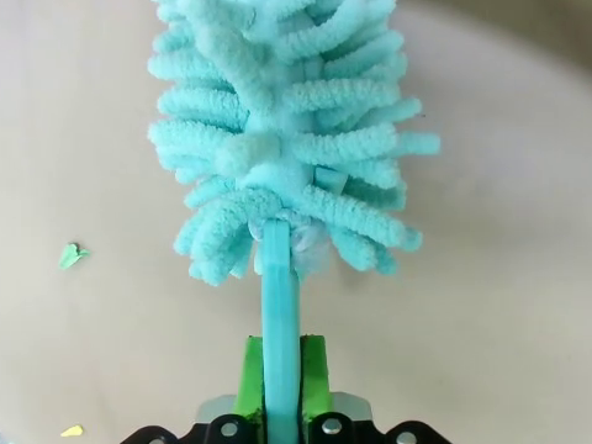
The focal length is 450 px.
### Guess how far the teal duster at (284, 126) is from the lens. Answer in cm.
About 10.1 cm.

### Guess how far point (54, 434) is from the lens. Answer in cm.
About 31.4 cm.

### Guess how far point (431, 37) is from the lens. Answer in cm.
About 19.5 cm.

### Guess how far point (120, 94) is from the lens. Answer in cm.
About 23.6 cm.

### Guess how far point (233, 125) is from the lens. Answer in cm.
About 10.7 cm.

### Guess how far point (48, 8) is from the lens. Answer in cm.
About 23.5 cm.

